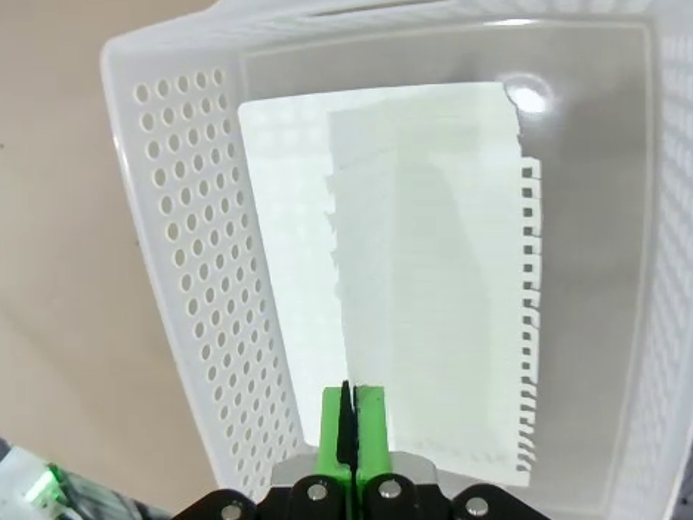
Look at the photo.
The scene depth at the perforated basket near [188, 276] is 23.3 cm.
For the point at [200, 111] versus the point at [243, 479], closer to the camera is the point at [200, 111].
Of the point at [627, 149] and the point at [28, 164], the more remote from the camera is the point at [28, 164].
The camera sees the point at [333, 49] at a depth of 22.4 cm.
When the point at [135, 179] and the point at [501, 254] are compared by camera distance, the farther is the point at [501, 254].
In the real scene, the point at [200, 111] and the perforated basket near [188, 276] are separated by 7.4 cm, point to point.
The estimated distance from the point at [627, 149] to the point at [501, 254] is 7.2 cm.
